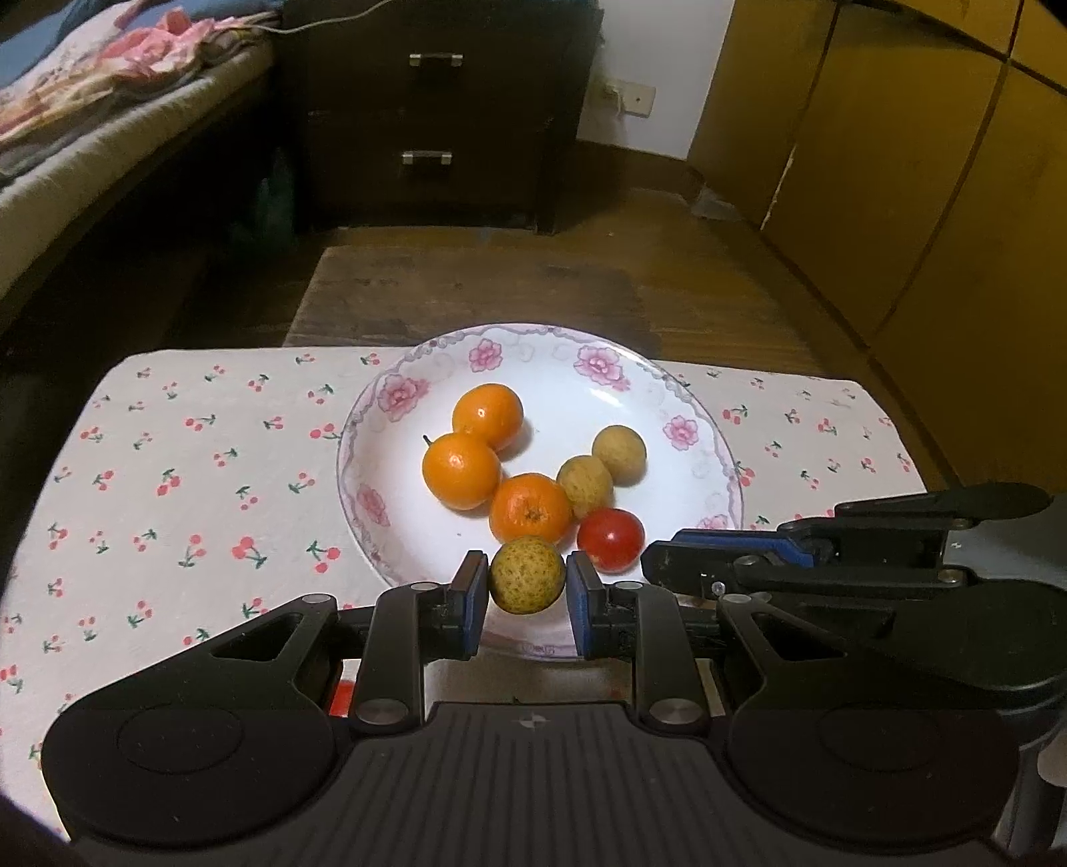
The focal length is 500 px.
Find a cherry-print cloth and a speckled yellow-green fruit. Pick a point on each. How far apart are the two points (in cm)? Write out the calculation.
Cherry-print cloth: at (199, 467), depth ~ 21.9 cm
Speckled yellow-green fruit: at (527, 574), depth ~ 14.1 cm
Difference across the image ~ 17.5 cm
Depth difference = 21.9 - 14.1 = 7.8 cm
Distance = sqrt(difference across the image**2 + depth difference**2) = sqrt(17.5**2 + 7.8**2) = 19.2 cm
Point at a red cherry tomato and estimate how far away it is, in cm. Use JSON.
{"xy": [611, 539], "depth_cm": 20.3}
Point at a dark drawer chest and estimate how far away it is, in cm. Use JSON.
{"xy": [425, 115], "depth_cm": 72.9}
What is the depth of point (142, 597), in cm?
16.8
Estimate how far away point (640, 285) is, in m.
0.903
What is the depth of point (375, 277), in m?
0.366
